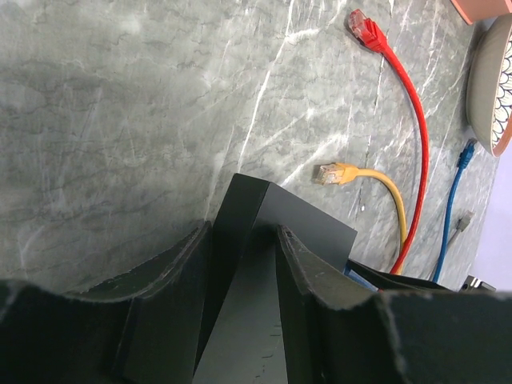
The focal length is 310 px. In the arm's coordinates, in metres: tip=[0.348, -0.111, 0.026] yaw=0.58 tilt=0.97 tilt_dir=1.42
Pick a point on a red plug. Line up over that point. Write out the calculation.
Red plug: pixel (366, 31)
Going straight down, the gripper lands at: (242, 231)
Gap right in the image ≈ 0.110 m
Gap up in the image ≈ 0.111 m
Image right, in the arm's axes = (cos(yaw), sin(yaw)) = (cos(0.58), sin(0.58)) = (0.836, 0.548)
Image up, in the arm's axes = (-sin(yaw), cos(yaw)) = (-0.548, 0.836)
Move = gap right × image right + gap up × image up = 0.110 × (0.836, 0.548) + 0.111 × (-0.548, 0.836) = (0.031, 0.153) m
New position = tip + move = (0.348, -0.111) + (0.031, 0.153) = (0.379, 0.042) m
Distance to move = √(0.031² + 0.153²) = 0.156 m
Lined up to begin with (within 0.02 m)? 0.156 ≥ 0.02, so no
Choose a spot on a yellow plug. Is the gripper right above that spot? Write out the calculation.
Yellow plug: pixel (337, 172)
Going straight down, the gripper lands at: (242, 231)
Gap right in the image ≈ 0.091 m
Gap up in the image ≈ 0.019 m
Image right, in the arm's axes = (cos(yaw), sin(yaw)) = (cos(0.58), sin(0.58)) = (0.836, 0.548)
Image up, in the arm's axes = (-sin(yaw), cos(yaw)) = (-0.548, 0.836)
Move = gap right × image right + gap up × image up = 0.091 × (0.836, 0.548) + 0.019 × (-0.548, 0.836) = (0.066, 0.066) m
New position = tip + move = (0.348, -0.111) + (0.066, 0.066) = (0.414, -0.045) m
Distance to move = √(0.066² + 0.066²) = 0.093 m
Lined up (within 0.02 m)? 0.093 ≥ 0.02, so no
